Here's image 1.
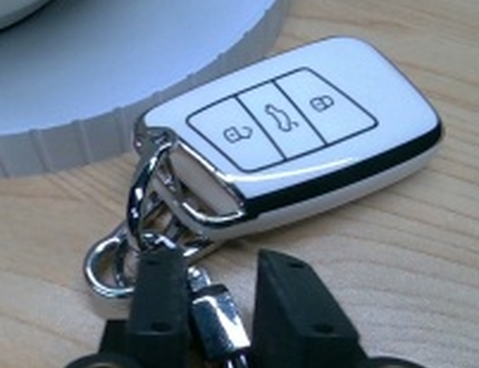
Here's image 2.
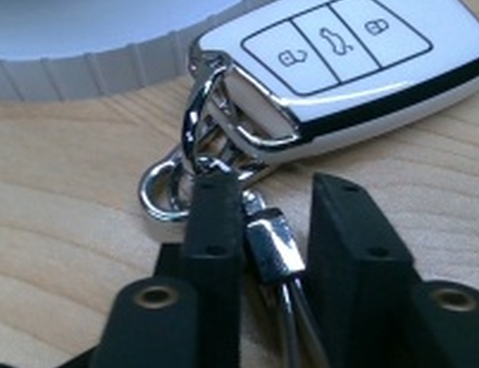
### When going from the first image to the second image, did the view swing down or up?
down

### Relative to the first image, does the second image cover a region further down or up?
down

